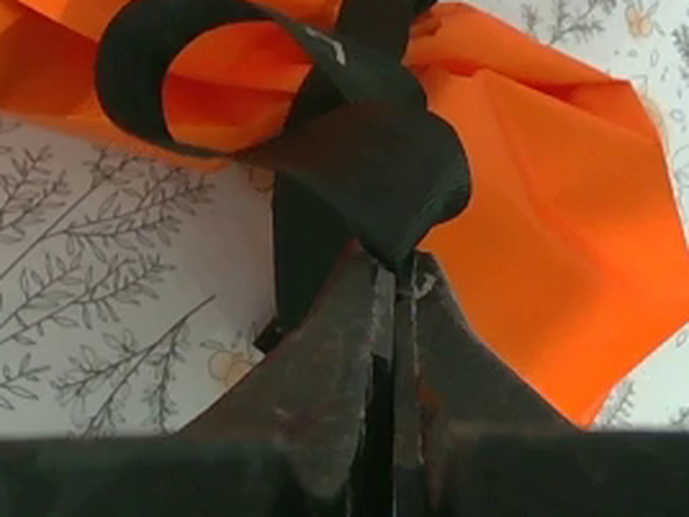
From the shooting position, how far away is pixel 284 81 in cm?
24.7

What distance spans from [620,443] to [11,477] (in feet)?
0.067

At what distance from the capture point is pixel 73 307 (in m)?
0.279

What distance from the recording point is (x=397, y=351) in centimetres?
10.3

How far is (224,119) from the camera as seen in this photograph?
0.246 metres

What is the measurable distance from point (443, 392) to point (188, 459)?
0.189ft

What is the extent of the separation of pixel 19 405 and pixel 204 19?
0.391 ft

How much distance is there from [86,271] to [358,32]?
10.0 cm

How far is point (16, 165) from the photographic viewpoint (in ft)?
0.892

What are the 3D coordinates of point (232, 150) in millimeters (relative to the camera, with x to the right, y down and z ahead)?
(-27, -27, 248)

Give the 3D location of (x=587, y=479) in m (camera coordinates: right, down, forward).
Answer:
(0.008, 0.007, 0.034)

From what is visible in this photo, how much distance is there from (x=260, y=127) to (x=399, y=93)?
3.9cm

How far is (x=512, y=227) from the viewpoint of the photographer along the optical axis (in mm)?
289

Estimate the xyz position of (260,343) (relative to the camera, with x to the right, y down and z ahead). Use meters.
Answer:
(-0.025, 0.025, 0.310)

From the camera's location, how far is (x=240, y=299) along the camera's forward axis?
0.308 meters

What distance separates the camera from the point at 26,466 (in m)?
0.035

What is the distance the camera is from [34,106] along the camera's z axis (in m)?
0.214

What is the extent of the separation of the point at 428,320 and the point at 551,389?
0.689 ft
